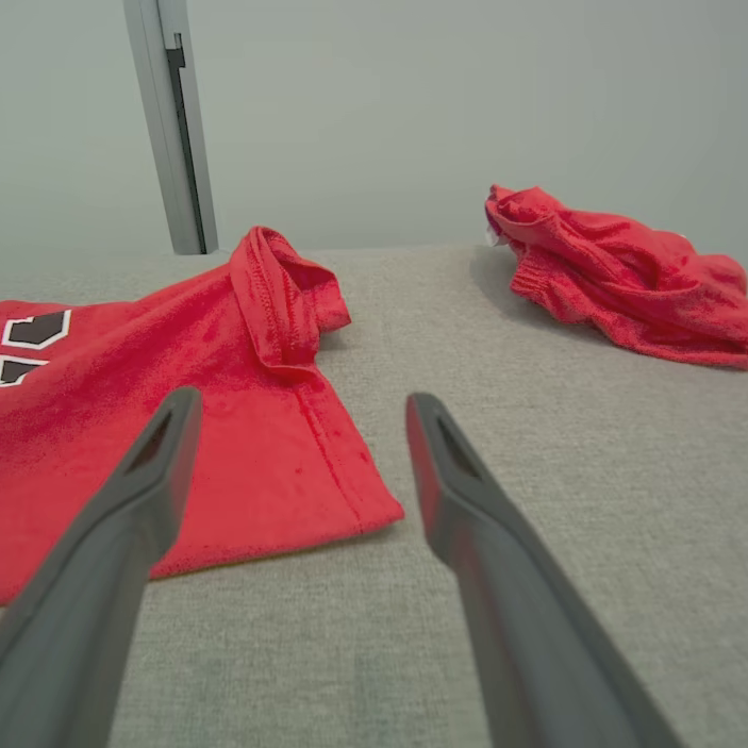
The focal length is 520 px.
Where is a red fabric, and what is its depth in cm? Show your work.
Position in the image: (616, 275)
Edges: (609, 337), (646, 226)
Size in the image = √((646 − 609)² + (337 − 226)²) = 117 px
Actual size ≈ 6.5 cm
Distance = focal length × actual size ÷ size in the image = 520 × 6.5 ÷ 117 = 28.9 cm
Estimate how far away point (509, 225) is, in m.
0.31
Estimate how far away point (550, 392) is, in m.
0.26
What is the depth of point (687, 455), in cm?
22.5
